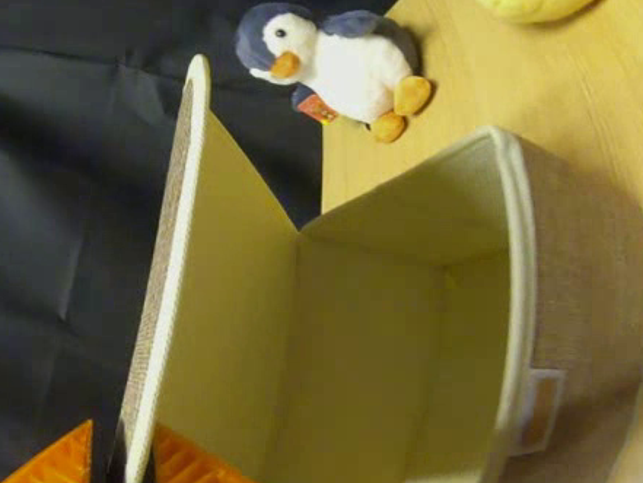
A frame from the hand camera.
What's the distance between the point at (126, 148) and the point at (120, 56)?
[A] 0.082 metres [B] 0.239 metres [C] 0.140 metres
[B] 0.239 metres
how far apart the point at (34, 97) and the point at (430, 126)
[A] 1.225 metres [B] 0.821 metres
[B] 0.821 metres
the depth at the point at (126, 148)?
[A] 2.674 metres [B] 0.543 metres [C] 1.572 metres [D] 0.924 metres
[D] 0.924 metres
